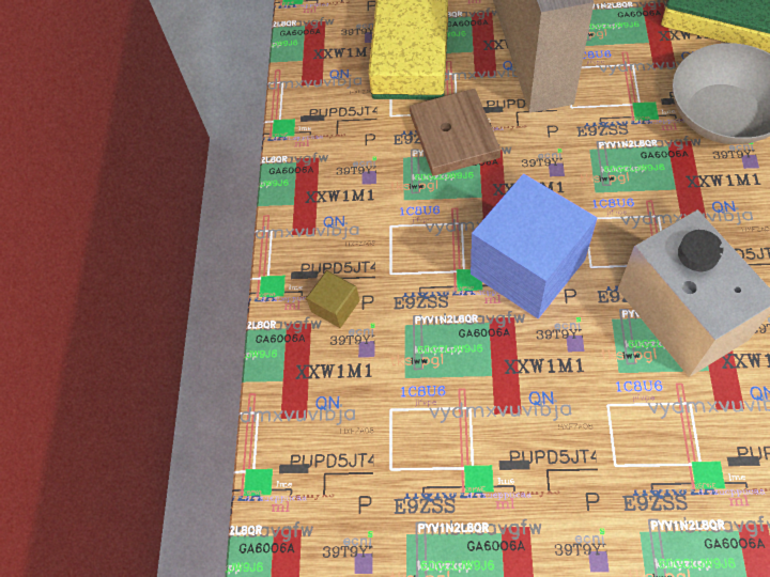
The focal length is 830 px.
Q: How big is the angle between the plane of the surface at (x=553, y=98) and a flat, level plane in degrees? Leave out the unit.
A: 90
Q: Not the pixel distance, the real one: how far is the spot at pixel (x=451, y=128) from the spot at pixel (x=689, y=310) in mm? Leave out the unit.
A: 253
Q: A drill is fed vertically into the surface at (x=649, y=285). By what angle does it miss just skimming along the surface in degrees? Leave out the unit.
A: 0
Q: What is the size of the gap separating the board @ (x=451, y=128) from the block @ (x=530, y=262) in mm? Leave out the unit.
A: 60
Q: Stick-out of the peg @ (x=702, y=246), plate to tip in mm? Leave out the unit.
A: 10
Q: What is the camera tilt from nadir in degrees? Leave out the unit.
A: 27
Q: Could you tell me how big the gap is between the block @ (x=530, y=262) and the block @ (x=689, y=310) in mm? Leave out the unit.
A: 33
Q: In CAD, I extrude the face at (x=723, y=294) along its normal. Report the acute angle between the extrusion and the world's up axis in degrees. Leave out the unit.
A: 0
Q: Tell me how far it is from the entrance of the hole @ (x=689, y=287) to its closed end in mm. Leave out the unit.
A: 10
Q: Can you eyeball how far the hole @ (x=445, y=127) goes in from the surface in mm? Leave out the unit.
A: 8
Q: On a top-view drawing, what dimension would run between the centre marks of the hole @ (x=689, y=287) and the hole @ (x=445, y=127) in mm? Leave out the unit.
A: 240
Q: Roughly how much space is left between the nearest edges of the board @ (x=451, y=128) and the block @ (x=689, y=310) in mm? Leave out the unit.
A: 149
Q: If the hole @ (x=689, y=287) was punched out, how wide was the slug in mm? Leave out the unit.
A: 10
